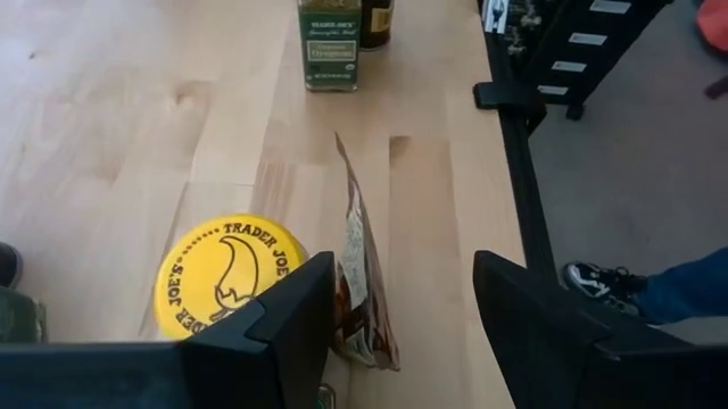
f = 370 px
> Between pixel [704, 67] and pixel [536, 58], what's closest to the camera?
pixel [536, 58]
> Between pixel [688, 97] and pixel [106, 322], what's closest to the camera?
pixel [106, 322]
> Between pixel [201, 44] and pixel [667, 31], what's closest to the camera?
pixel [201, 44]
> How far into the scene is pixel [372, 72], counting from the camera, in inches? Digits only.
12.8
